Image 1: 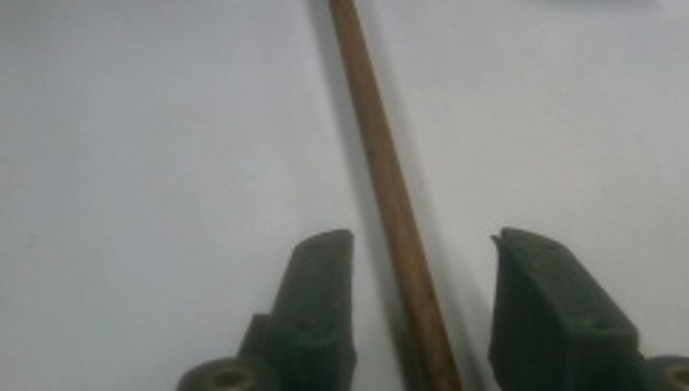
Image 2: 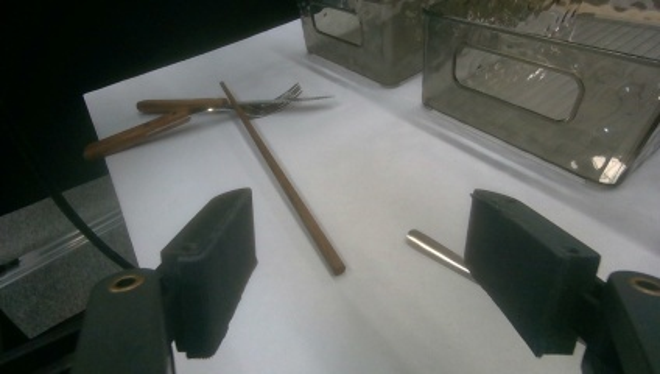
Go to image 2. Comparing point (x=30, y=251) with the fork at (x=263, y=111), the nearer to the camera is the fork at (x=263, y=111).
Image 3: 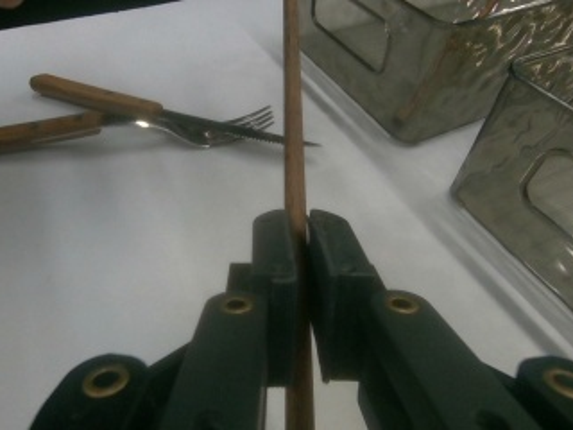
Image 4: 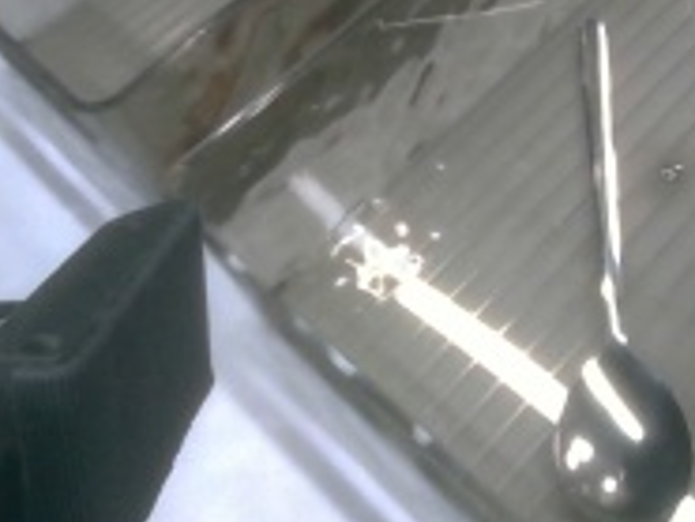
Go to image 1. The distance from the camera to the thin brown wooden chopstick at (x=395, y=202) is 122 mm.
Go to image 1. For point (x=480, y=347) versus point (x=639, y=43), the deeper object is point (x=639, y=43).
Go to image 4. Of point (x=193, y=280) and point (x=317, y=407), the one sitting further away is point (x=317, y=407).
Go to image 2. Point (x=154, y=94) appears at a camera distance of 376 mm.
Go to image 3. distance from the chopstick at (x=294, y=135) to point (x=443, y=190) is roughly 145 mm
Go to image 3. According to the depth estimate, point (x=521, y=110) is 166 mm from the camera.
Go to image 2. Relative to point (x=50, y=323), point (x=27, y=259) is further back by 185 mm.
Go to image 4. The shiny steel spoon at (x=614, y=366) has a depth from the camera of 236 mm.
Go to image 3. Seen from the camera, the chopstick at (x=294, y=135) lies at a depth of 109 mm.
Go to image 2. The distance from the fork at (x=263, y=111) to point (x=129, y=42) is 1001 mm.
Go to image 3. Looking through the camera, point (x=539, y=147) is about 165 mm away.
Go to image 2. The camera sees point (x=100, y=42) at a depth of 1019 mm.
